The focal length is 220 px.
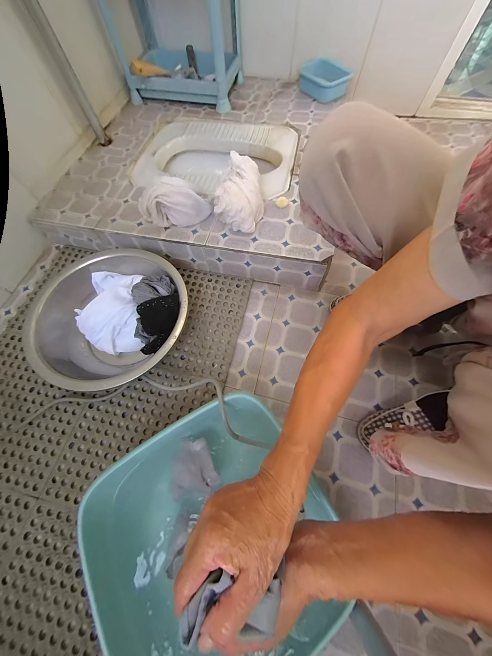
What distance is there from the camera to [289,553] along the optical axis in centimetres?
22.5

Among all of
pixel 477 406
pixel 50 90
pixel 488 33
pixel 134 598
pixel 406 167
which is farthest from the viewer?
pixel 488 33

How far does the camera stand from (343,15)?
0.81 metres

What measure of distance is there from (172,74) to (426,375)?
1.21 m

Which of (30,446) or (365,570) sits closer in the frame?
(365,570)

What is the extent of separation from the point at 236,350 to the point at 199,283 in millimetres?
217

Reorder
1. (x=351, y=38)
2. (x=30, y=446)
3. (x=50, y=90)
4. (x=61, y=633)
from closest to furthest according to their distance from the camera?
1. (x=61, y=633)
2. (x=30, y=446)
3. (x=50, y=90)
4. (x=351, y=38)

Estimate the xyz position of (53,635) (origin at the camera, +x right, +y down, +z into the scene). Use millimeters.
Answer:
(-306, 489, 356)

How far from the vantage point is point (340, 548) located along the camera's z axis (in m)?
0.23

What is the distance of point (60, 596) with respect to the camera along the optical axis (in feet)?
1.23

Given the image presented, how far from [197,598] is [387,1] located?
5.040ft

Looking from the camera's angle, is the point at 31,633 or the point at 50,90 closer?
the point at 31,633

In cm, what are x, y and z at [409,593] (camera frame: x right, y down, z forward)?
(14.8, 24.1, 20.3)

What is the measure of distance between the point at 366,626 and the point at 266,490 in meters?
0.22

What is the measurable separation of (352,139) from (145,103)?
3.314ft

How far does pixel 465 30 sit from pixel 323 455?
1417 millimetres

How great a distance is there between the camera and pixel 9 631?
362 millimetres

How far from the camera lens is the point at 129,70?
79.0 centimetres

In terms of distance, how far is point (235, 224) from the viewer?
0.51 m

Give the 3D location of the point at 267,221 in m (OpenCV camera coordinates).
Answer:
(0.054, -0.267, 0.562)

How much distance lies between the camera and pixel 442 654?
0.35m

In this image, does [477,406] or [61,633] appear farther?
[61,633]

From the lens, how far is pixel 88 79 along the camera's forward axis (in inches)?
29.22
